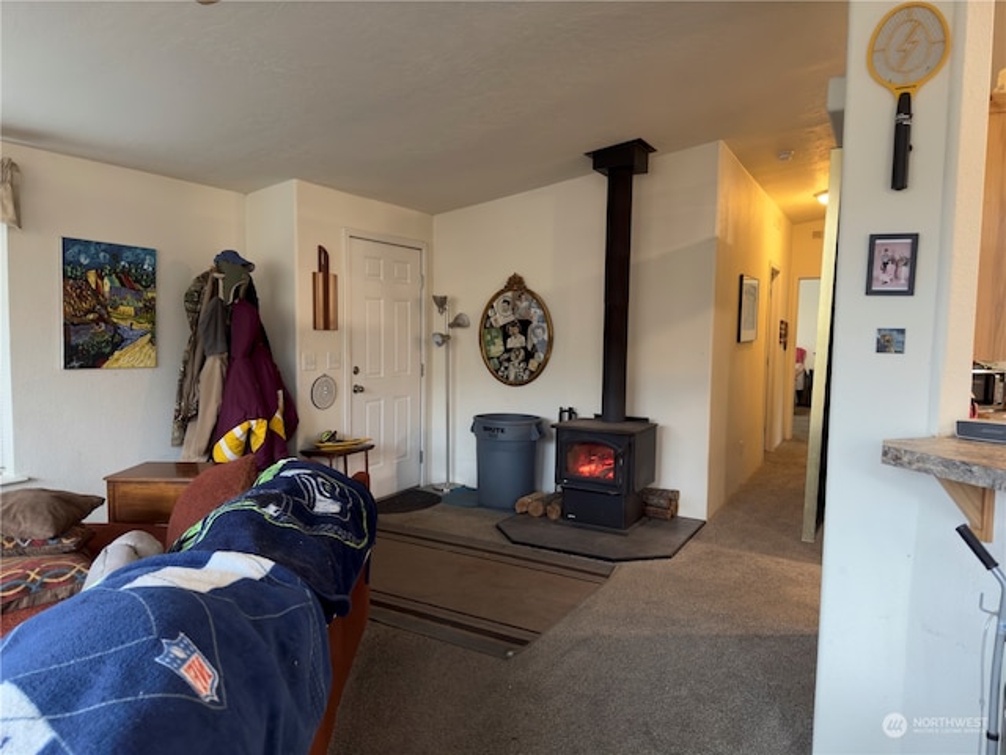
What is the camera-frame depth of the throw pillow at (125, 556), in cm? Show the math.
Edges: (81, 588), (163, 547)
Physical size across the line of sight ≈ 22.8 cm
Apparent size = √((163 - 81)² + (588 - 547)²) = 92 px
Focal length ≈ 600 px
Depth = focal length · physical size / apparent size = 600 · 22.8 / 92 = 148.7 cm
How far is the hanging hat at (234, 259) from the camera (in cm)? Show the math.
Edges: (213, 258), (255, 265)
Physical size across the line of sight ≈ 25.9 cm
Apparent size = √((255 - 213)² + (265 - 258)²) = 43 px
Depth = focal length · physical size / apparent size = 600 · 25.9 / 43 = 361.4 cm
